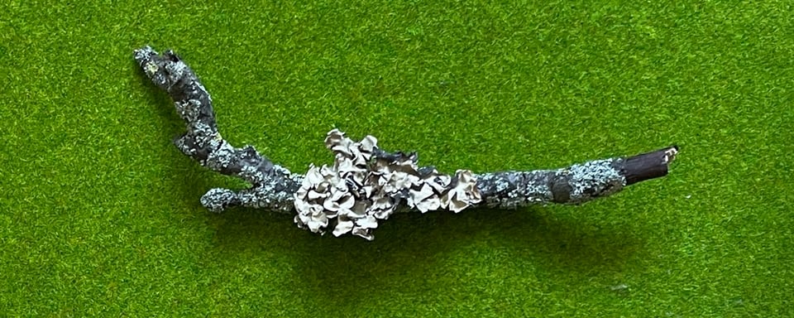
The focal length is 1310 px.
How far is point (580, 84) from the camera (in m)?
0.294
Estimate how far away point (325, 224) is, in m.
0.275
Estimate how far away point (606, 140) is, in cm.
29.4
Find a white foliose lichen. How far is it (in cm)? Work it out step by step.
Position in the image: (372, 189)
Endpoints: (294, 194), (475, 184)
Apparent span = sqrt((475 - 294)^2 + (194 - 184)^2) = 181 px
Physical span: about 3.8 cm
Depth = focal length * physical span / apparent span = 1310 * 3.8 / 181 = 27.5 cm
